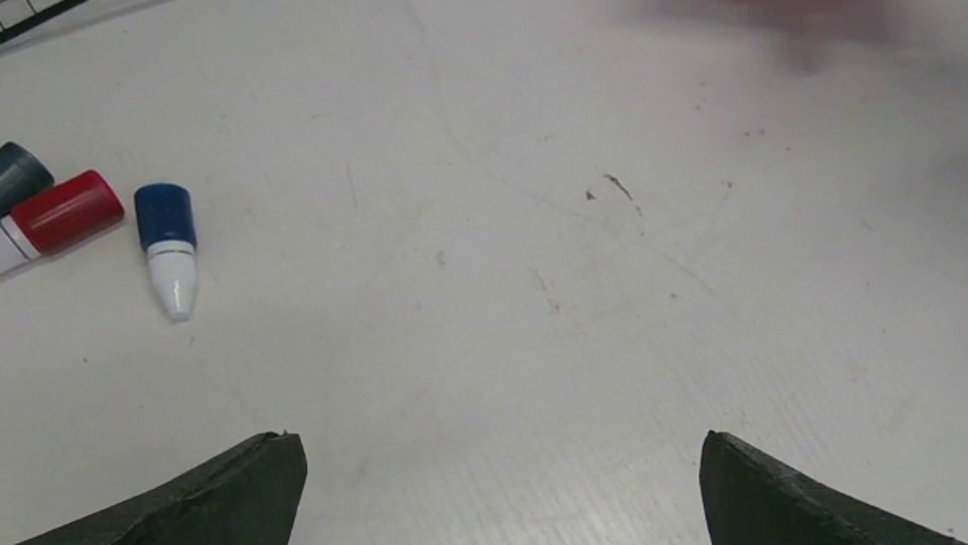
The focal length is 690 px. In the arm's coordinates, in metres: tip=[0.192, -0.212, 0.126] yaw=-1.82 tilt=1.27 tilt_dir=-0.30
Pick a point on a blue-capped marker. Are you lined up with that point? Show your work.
Blue-capped marker: at (164, 217)
Where the gripper would land, going straight down: (445, 531)
Offset right in the image ≈ -0.114 m
Offset up in the image ≈ 0.111 m
Image right, in the arm's axes = (cos(yaw), sin(yaw)) = (cos(-1.82), sin(-1.82)) = (-0.247, -0.969)
Image up, in the arm's axes = (-sin(yaw), cos(yaw)) = (0.969, -0.247)
Move = offset right × image right + offset up × image up = -0.114 × (-0.247, -0.969) + 0.111 × (0.969, -0.247) = (0.136, 0.083) m
Target = tip + move = (0.192, -0.212) + (0.136, 0.083) = (0.328, -0.129) m
Distance to move = √(0.136² + 0.083²) = 0.159 m
Lined up (within 0.02 m)? 0.159 ≥ 0.02, so no
